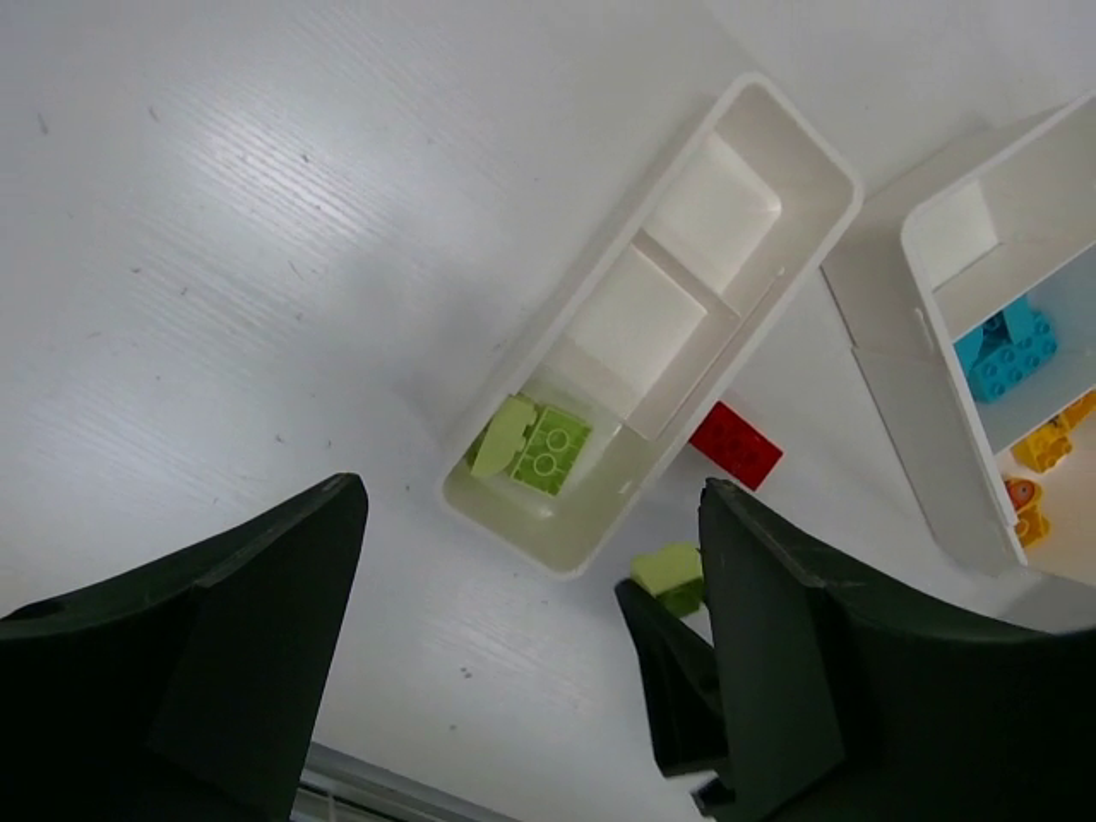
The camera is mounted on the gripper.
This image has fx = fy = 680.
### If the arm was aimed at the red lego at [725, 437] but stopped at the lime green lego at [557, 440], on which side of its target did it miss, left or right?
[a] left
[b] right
a

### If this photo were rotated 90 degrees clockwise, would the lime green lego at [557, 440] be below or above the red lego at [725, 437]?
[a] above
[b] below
a

